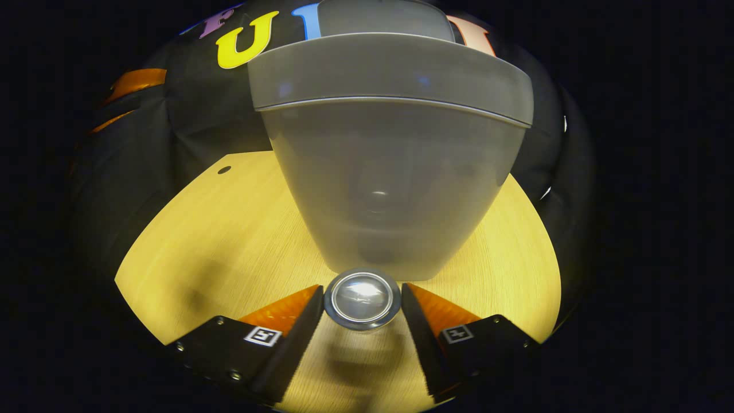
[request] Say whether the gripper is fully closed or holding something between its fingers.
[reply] The gripper is not fully closed; its fingers are on either side of a round silver object.
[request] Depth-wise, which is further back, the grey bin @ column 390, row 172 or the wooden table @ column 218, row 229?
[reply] the wooden table
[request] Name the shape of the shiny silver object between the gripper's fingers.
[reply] Round
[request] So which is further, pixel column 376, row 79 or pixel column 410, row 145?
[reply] pixel column 410, row 145
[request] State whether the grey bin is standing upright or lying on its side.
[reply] The grey bin is standing upright.
